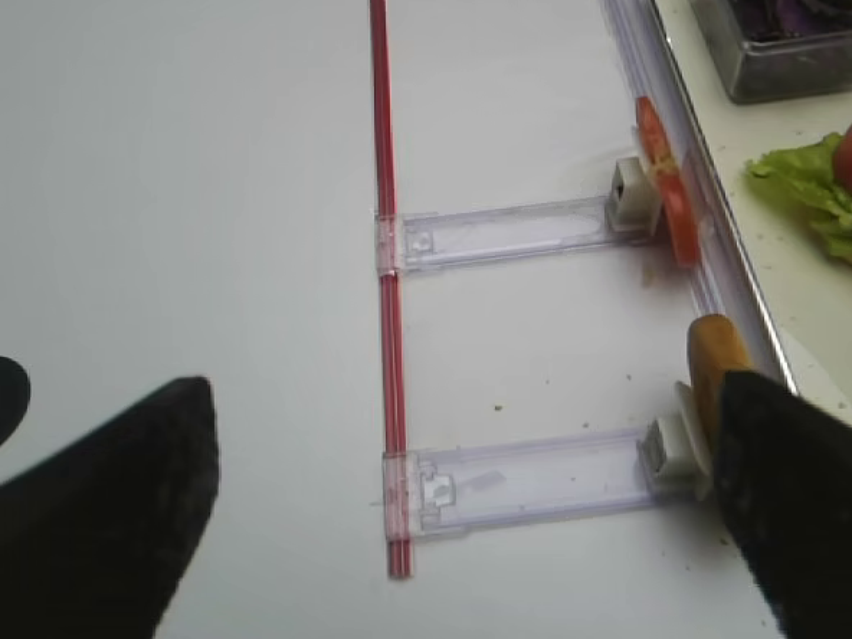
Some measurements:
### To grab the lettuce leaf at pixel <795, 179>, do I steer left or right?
right

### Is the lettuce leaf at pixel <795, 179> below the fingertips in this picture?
no

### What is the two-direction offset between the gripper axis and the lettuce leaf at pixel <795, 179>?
7 inches right; 1 inch down

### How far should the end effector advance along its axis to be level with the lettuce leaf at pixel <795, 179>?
10 inches

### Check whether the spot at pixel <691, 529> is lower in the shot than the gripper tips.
yes

